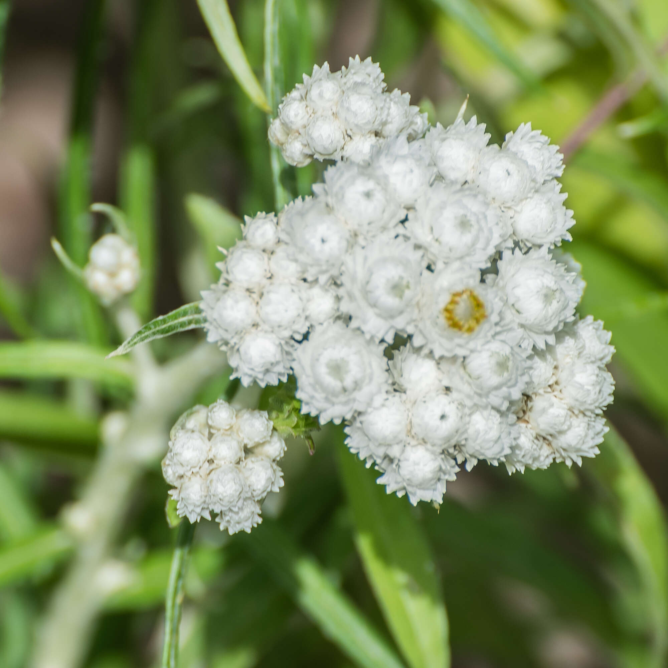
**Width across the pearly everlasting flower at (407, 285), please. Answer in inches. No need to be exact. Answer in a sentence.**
My estimate is 2 in.

